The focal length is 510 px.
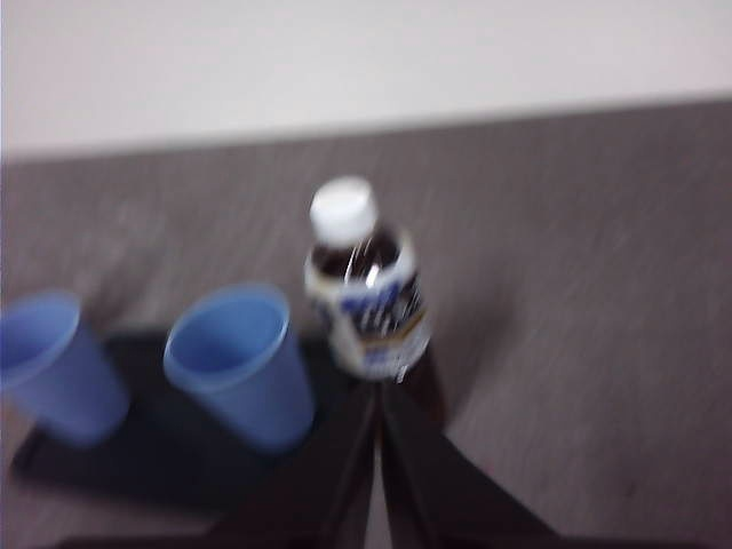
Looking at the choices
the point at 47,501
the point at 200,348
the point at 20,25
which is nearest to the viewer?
the point at 200,348

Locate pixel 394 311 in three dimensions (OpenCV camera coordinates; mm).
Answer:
(9, 20, 261)

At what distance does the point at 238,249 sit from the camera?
583 mm

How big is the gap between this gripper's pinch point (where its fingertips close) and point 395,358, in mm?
160

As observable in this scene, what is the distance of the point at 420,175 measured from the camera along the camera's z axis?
0.630 meters

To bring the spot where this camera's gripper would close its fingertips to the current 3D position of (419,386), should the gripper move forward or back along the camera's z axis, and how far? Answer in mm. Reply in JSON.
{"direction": "forward", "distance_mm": 185}

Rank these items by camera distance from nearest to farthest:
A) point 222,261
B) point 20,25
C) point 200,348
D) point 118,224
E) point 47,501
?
point 200,348 → point 47,501 → point 222,261 → point 118,224 → point 20,25

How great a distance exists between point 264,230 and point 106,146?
438mm

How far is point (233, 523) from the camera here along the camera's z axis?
70 millimetres

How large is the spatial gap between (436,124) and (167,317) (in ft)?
1.431

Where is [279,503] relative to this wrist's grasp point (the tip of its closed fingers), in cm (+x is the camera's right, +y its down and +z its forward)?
(-1.4, 0.3, -5.0)

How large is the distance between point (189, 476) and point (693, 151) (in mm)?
586

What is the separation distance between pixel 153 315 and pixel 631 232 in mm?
475

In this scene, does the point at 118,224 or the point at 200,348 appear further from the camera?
the point at 118,224

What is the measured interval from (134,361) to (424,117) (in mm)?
487

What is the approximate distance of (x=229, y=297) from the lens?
1.192 feet

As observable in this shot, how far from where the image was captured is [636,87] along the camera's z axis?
0.646 m

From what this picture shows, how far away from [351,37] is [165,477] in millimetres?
552

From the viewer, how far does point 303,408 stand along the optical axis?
373mm

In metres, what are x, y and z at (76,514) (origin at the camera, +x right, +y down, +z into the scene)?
(-0.219, 0.177, 0.377)

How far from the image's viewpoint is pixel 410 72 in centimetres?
68.6

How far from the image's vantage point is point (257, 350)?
1.274ft

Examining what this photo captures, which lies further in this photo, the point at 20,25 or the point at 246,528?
the point at 20,25

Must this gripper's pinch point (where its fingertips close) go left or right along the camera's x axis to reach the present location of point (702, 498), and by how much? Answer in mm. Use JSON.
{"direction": "right", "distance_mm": 197}

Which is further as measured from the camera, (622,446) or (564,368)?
(564,368)

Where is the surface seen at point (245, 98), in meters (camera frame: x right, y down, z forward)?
(-0.190, -0.255, 0.757)

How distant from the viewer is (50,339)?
406 mm
